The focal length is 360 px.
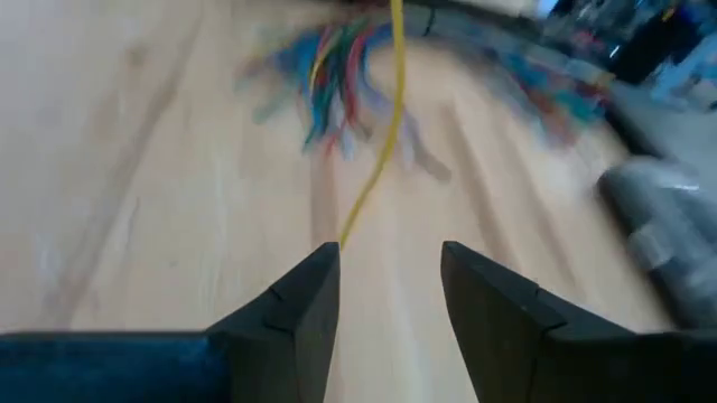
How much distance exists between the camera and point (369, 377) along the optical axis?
0.527 ft

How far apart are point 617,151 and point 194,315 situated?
0.393m

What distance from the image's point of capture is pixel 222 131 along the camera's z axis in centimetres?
22.5

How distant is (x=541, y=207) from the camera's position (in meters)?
0.268

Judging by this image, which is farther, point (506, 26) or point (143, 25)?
point (506, 26)

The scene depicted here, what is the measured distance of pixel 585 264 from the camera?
244mm

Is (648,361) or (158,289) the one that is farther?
(158,289)

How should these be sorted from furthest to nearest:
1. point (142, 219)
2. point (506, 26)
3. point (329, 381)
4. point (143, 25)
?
1. point (506, 26)
2. point (143, 25)
3. point (142, 219)
4. point (329, 381)

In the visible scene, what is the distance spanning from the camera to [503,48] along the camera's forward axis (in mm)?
380

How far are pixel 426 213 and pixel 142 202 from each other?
16.0 cm

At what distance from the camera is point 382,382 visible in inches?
6.35

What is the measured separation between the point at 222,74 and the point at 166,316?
0.574 ft

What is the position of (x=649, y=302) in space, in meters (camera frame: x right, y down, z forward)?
(0.195, 0.069, 0.239)

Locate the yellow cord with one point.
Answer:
(389, 147)

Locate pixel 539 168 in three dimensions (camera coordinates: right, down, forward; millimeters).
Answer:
(151, -25, 298)

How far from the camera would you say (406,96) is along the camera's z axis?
0.306m

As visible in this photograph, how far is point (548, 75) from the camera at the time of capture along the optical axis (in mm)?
378

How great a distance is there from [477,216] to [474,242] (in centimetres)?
2.3
